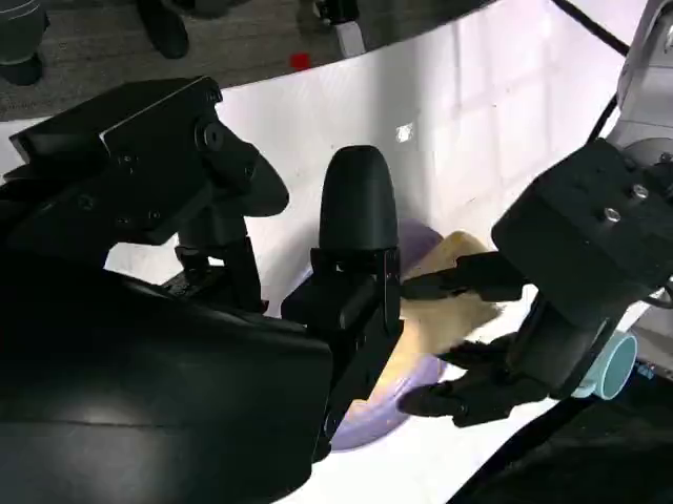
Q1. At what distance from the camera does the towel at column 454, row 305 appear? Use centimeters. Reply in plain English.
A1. The camera is 25.6 centimeters from the towel at column 454, row 305.

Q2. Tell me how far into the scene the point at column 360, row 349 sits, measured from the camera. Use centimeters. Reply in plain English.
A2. 9.7 centimeters.

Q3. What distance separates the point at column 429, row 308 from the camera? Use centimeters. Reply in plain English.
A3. Approximately 25.5 centimeters.

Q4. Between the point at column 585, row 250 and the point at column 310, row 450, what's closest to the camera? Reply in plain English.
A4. Looks like the point at column 310, row 450.

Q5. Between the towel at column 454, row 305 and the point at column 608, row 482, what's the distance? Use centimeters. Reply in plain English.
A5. It's about 71.3 centimeters.

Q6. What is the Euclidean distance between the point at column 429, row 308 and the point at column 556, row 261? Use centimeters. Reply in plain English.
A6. Approximately 10.7 centimeters.

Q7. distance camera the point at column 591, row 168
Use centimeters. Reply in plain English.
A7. 16.1 centimeters or so.

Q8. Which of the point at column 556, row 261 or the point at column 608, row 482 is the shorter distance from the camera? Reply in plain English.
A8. I'd say the point at column 556, row 261.

